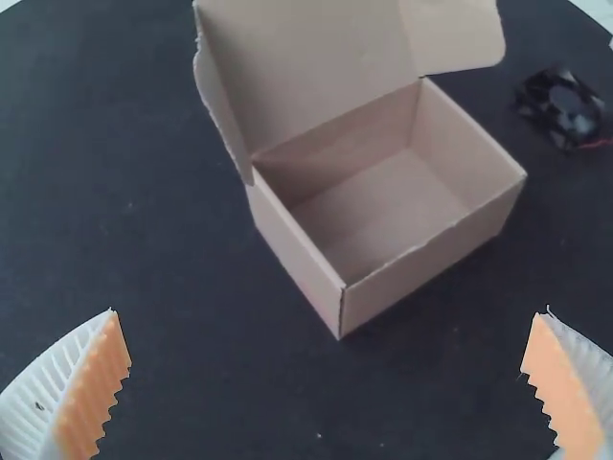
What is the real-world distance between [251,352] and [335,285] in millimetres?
107

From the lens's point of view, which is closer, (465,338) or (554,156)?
(465,338)

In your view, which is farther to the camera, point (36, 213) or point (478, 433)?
point (36, 213)

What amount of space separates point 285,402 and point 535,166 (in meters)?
0.34

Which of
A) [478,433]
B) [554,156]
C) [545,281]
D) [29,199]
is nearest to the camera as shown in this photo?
[478,433]

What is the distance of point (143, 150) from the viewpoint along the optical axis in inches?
19.58

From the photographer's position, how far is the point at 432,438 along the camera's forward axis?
0.36 m

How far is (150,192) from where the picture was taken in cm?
47.1

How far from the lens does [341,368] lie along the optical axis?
0.39 meters

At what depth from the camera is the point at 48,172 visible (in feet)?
1.59

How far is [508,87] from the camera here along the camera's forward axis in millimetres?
558

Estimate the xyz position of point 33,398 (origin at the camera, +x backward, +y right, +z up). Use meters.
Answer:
(-0.089, -0.062, -0.033)

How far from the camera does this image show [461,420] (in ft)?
1.21

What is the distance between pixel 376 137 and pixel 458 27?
0.415 ft

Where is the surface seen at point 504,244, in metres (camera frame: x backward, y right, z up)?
(-0.450, 0.155, -0.005)

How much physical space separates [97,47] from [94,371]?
2.039 feet

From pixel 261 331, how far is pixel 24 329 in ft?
0.73

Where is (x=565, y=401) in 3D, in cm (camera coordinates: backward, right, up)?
(-10.0, 5.1, -3.5)

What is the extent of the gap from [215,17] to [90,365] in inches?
11.03

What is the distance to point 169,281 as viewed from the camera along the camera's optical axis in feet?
1.39

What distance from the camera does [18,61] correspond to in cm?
59.1

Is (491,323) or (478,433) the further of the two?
(491,323)

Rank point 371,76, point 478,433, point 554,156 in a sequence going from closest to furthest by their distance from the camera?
point 478,433 < point 371,76 < point 554,156
